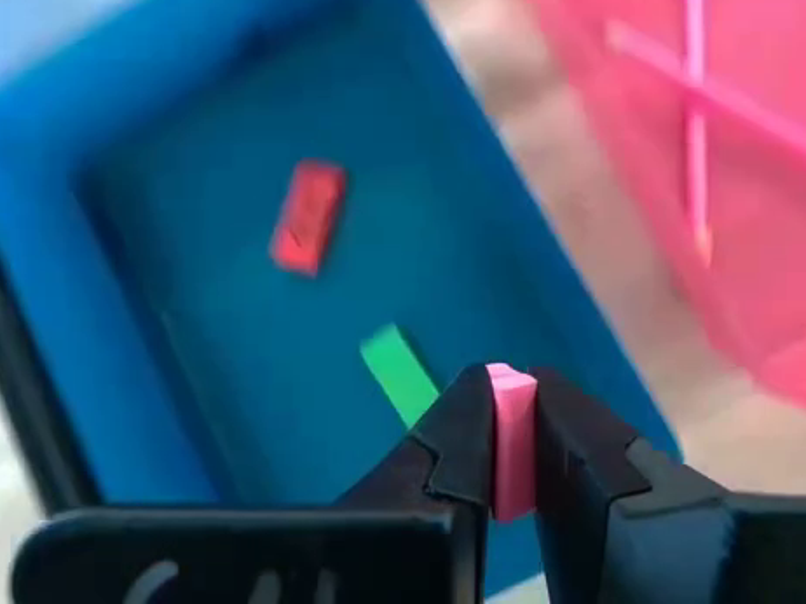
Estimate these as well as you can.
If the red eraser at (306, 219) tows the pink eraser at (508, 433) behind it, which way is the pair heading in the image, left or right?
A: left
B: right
A
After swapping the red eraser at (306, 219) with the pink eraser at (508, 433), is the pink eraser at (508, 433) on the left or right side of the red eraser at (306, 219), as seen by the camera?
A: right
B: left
B
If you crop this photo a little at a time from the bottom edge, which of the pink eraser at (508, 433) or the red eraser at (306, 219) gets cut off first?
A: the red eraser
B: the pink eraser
B
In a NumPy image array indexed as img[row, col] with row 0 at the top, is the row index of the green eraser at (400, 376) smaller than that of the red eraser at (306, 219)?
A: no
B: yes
A
